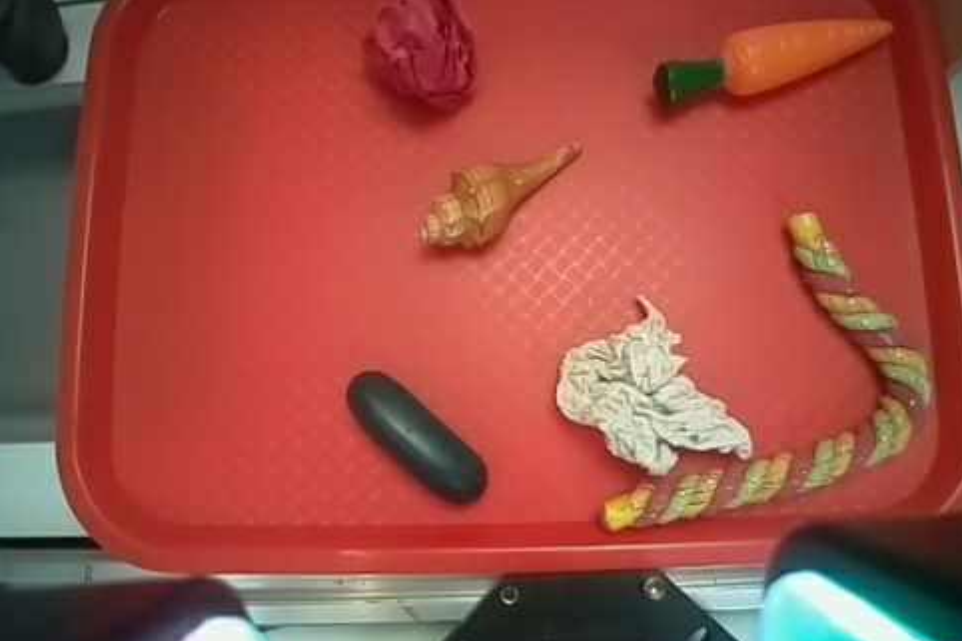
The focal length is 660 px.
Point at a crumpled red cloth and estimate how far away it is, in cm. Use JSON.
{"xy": [422, 44], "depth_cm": 27.2}
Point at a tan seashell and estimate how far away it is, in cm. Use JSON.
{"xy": [493, 196], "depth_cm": 27.7}
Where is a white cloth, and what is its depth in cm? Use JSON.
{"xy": [641, 396], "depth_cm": 26.4}
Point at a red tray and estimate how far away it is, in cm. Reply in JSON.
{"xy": [118, 286], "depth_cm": 29.1}
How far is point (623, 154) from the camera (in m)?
0.30
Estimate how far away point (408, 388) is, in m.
0.29
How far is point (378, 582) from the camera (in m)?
0.28
